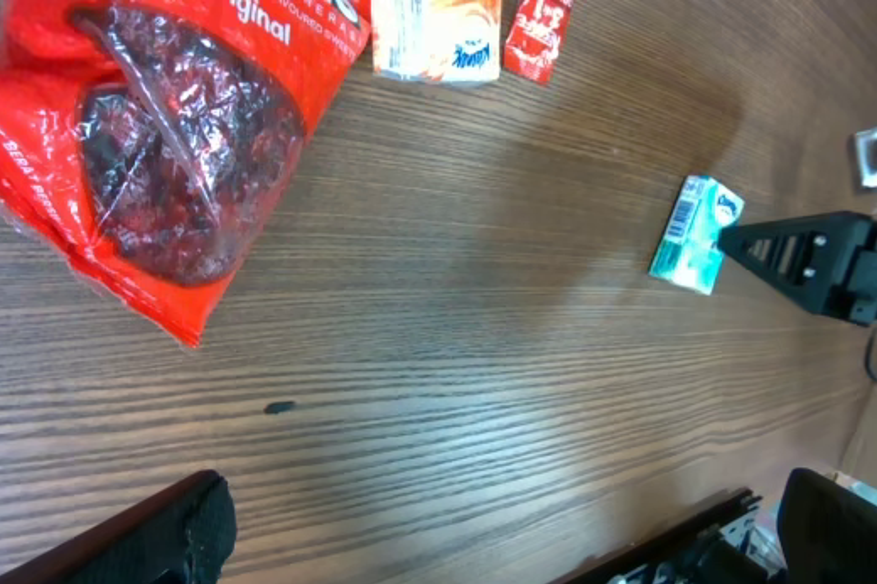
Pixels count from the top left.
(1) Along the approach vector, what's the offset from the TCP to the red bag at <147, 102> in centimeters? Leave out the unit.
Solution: 7.5
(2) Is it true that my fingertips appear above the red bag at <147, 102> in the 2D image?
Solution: no
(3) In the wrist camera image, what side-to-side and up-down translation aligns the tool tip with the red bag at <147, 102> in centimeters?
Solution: left by 9.0, up by 5.8
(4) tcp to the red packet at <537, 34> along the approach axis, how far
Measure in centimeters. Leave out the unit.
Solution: 21.9
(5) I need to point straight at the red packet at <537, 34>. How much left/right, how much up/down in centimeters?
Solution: right by 1.5, up by 7.4
